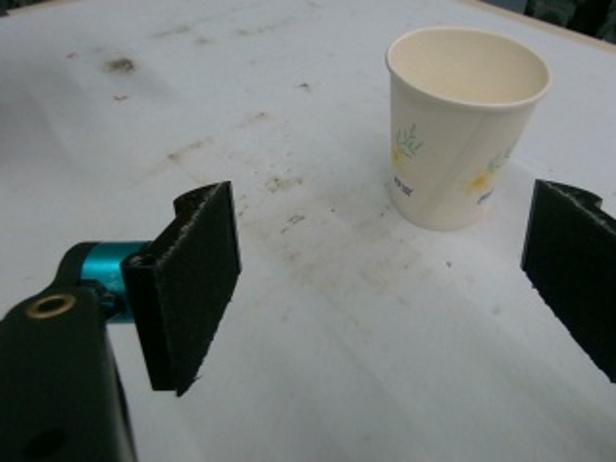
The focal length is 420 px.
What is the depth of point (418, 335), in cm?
17.9
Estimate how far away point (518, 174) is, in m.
0.26
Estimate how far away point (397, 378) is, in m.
0.17
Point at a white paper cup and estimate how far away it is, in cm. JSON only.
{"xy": [468, 76], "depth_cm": 21.2}
